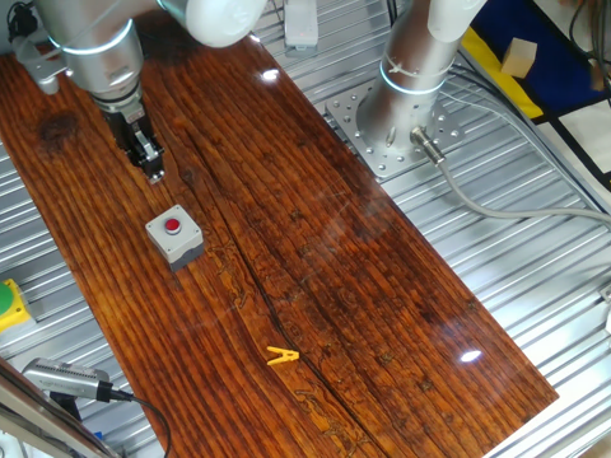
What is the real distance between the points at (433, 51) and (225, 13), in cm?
50.5
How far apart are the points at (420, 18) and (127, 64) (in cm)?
49.3
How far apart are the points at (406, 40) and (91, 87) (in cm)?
54.6
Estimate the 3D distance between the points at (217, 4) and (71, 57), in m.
0.206
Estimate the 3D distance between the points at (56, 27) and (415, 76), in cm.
63.8
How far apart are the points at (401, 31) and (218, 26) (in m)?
0.493
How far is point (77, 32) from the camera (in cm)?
64.8
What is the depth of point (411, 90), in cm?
107.2
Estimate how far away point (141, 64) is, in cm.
75.2
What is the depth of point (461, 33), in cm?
97.0
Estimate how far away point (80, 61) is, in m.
0.698
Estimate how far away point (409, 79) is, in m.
1.051
